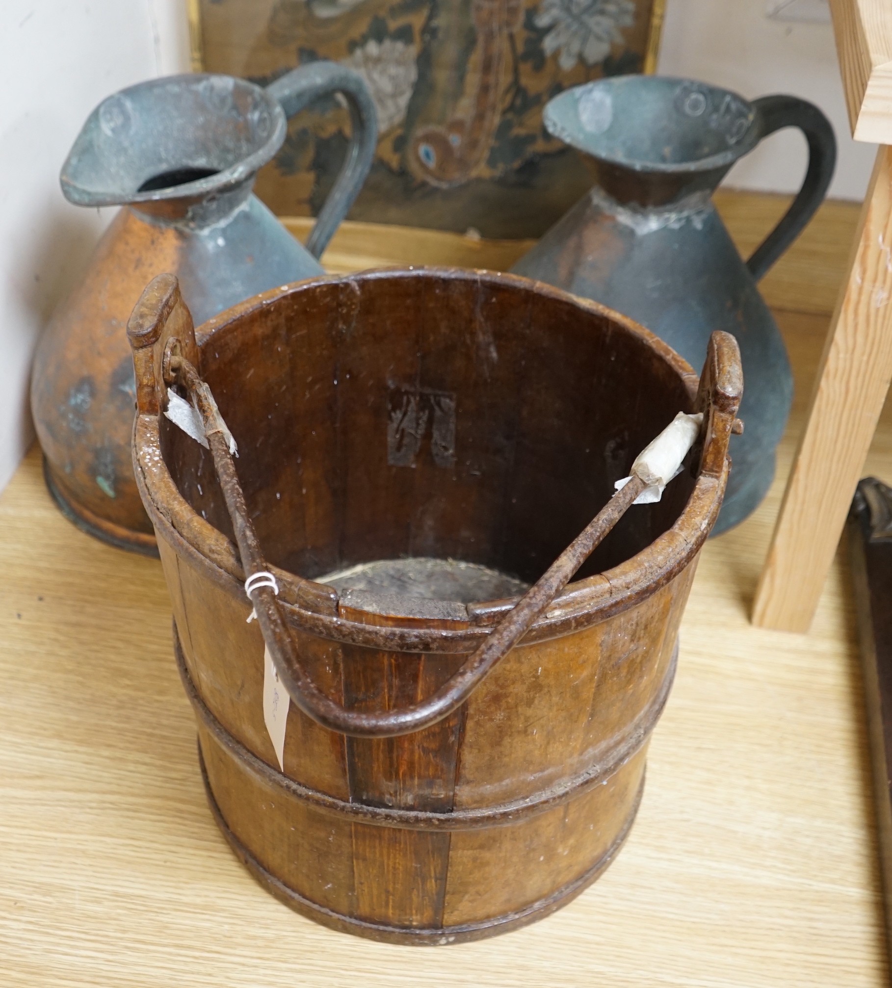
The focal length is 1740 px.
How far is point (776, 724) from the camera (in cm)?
120.9
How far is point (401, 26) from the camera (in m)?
1.441
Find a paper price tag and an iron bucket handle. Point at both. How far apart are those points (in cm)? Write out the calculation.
Paper price tag: pixel (275, 707), depth ≈ 91.8 cm
Iron bucket handle: pixel (182, 359), depth ≈ 98.7 cm
Offset in the image plane ≈ 19.8 cm
Depth offset = 98.7 − 91.8 = 6.9 cm
Straight-line distance = √(offset in the image plane² + depth offset²) = √(19.8² + 6.9²) = 21.0 cm
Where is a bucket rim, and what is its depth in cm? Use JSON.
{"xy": [409, 631], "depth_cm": 85.8}
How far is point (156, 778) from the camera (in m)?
1.149
